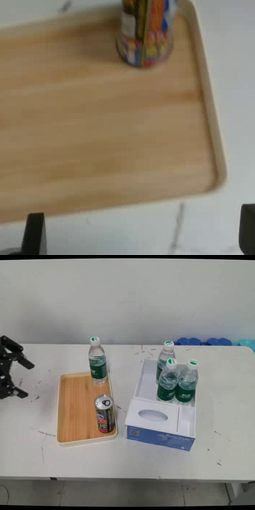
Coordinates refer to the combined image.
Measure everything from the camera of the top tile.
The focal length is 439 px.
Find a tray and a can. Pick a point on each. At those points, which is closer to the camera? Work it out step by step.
Tray: pixel (55, 135), depth ~ 42.0 cm
Can: pixel (148, 29), depth ~ 35.5 cm
Compare the depths: 35.5 < 42.0
Closer to the camera: can
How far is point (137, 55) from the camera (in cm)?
39.3
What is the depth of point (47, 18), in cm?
43.0
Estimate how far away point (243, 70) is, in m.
0.405
